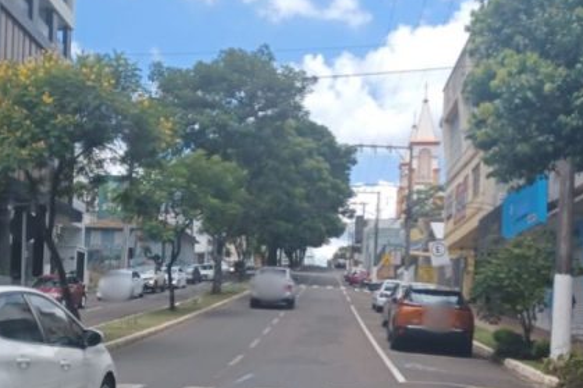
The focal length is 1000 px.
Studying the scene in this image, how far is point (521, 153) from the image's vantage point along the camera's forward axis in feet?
41.7

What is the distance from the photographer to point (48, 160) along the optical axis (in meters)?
21.1

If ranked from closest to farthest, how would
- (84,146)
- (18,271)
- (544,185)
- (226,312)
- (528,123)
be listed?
(528,123) → (84,146) → (544,185) → (226,312) → (18,271)

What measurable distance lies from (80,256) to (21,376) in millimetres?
55863

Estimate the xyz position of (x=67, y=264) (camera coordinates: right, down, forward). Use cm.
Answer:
(-1388, 439, 6138)

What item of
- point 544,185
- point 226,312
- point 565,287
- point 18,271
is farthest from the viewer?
point 18,271

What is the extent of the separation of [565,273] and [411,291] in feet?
24.2

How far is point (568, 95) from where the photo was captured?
1191cm

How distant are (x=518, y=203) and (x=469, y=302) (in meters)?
9.92

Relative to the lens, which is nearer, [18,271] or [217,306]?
[217,306]

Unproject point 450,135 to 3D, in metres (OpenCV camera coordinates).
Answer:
(8.23, -3.03, 53.50)

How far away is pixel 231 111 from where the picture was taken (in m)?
43.9

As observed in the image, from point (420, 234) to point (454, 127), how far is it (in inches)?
629

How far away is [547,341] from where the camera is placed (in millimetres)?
23467

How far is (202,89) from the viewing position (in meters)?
44.3

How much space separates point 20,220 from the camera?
49.4 meters

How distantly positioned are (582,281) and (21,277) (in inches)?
1115

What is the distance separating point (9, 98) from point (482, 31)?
1115 centimetres

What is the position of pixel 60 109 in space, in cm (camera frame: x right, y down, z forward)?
(-477, -176, 2056)

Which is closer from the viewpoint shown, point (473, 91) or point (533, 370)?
point (473, 91)

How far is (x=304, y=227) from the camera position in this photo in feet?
190

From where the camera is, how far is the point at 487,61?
43.9ft

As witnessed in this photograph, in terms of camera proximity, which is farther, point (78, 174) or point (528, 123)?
point (78, 174)
